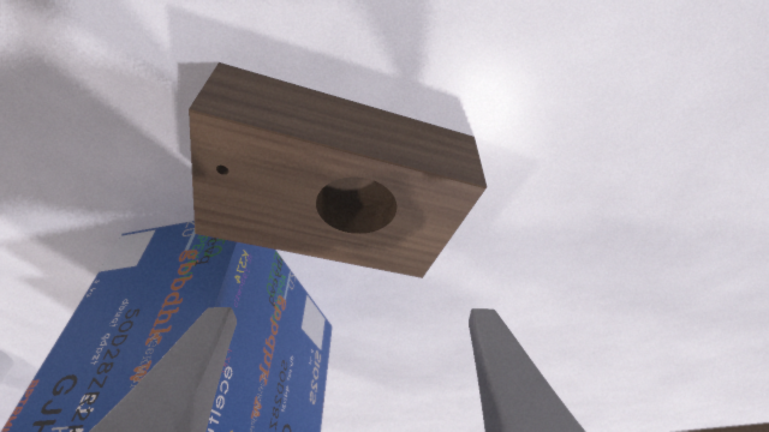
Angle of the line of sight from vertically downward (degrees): 47
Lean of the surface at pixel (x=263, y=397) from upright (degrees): 0
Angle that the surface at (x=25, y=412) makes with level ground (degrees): 90
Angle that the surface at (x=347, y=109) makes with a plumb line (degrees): 0
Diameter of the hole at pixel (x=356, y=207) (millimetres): 29
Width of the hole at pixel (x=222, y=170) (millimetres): 4
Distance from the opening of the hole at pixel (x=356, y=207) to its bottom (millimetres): 15
